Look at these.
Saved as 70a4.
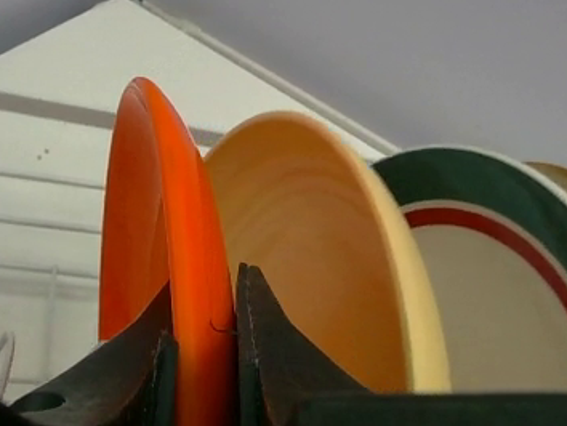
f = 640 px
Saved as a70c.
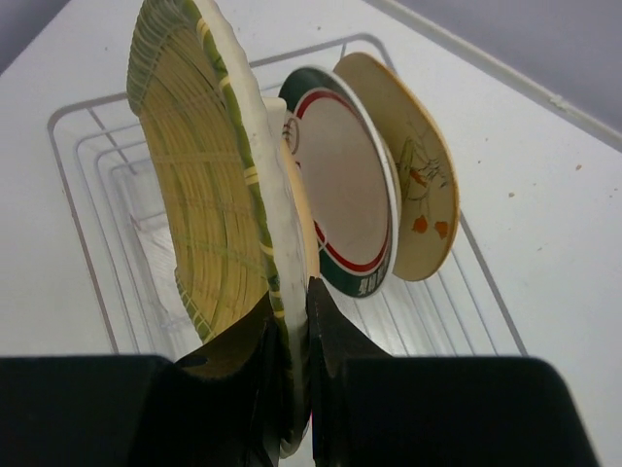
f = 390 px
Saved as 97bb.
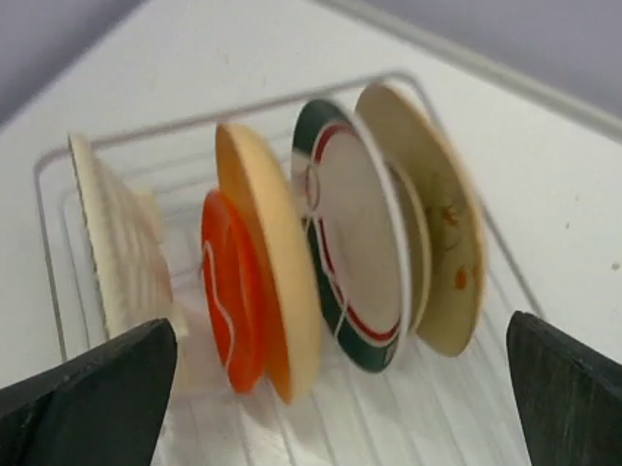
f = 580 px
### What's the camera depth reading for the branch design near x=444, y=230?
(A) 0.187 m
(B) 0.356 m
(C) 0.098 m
(B) 0.356 m

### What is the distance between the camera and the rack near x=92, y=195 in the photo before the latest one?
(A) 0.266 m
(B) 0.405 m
(B) 0.405 m

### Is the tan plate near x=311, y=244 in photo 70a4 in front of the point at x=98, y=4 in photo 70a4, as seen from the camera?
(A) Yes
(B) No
(A) Yes

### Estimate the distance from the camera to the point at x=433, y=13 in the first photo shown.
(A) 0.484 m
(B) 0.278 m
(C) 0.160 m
(A) 0.484 m

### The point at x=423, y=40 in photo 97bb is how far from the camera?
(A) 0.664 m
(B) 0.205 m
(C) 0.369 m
(A) 0.664 m

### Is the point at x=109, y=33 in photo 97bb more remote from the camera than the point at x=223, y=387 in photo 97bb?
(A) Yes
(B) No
(A) Yes

